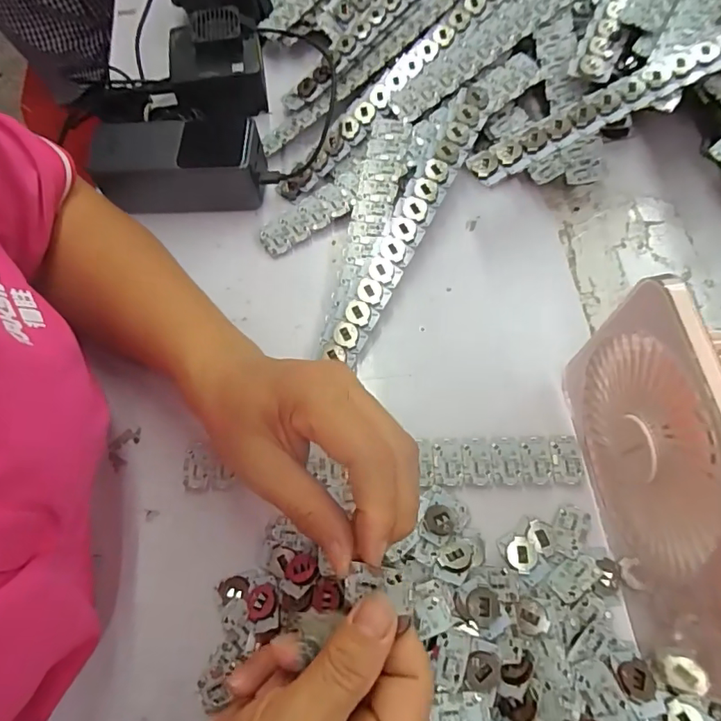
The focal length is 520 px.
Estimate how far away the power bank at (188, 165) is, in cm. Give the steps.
Endpoints: (86, 167), (266, 163)
Real size ≈ 14.6 cm
Apparent size = sqrt((266 - 86)^2 + (167 - 163)^2) = 180 px
Depth = focal length * real size / apparent size = 520 * 14.6 / 180 = 42.2 cm
